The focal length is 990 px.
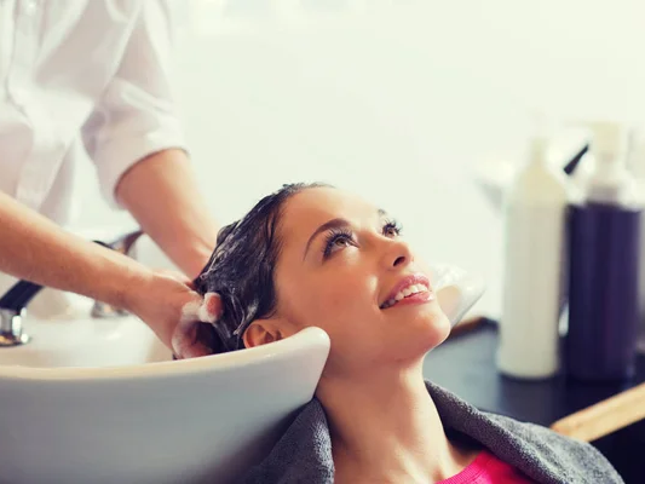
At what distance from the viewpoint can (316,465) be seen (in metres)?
1.00

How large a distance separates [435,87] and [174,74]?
700 millimetres

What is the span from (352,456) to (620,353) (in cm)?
72

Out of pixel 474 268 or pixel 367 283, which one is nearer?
pixel 367 283

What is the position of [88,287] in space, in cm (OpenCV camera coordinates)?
(-28, 5, 120)

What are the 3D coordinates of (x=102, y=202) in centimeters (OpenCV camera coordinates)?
(-39, -7, 177)

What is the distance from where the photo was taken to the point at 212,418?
927 millimetres

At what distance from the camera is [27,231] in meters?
1.19

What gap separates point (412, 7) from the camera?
2227 mm

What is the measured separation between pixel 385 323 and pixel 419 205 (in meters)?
1.21

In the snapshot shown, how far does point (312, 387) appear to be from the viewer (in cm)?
101

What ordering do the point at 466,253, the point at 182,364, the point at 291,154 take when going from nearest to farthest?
the point at 182,364
the point at 291,154
the point at 466,253

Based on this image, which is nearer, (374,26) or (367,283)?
(367,283)

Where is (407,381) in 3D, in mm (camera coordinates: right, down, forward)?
(95, 156, 1108)

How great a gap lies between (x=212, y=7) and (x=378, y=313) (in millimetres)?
975

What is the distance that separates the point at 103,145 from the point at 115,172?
0.21ft

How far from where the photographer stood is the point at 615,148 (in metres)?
1.57

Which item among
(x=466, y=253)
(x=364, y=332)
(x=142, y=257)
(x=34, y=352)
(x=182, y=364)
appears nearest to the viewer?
(x=182, y=364)

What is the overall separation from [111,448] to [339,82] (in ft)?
4.24

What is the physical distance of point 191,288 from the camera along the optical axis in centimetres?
119

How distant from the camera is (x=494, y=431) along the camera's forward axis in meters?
1.16

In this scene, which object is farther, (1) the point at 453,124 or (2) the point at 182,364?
(1) the point at 453,124

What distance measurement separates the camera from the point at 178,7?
1814 mm
